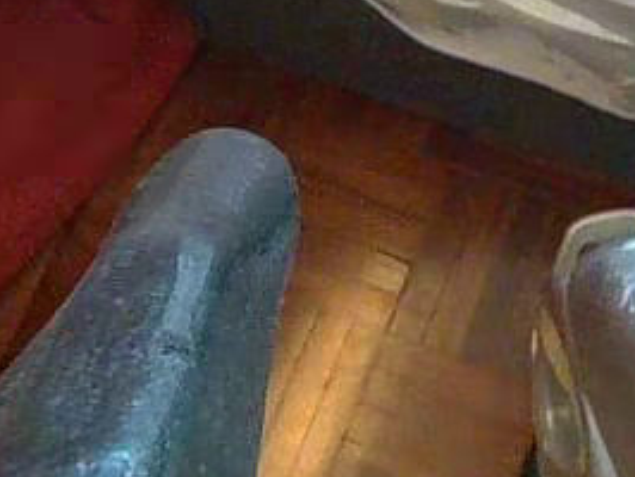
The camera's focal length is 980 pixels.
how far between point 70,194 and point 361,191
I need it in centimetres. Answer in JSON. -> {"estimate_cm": 21}
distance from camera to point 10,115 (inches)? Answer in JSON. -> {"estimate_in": 25}
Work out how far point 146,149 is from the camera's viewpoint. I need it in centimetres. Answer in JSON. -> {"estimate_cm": 75}
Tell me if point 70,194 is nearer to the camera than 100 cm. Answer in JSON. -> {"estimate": true}
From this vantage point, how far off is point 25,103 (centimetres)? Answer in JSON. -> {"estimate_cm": 63}
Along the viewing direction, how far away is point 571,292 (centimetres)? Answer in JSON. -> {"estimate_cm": 31}
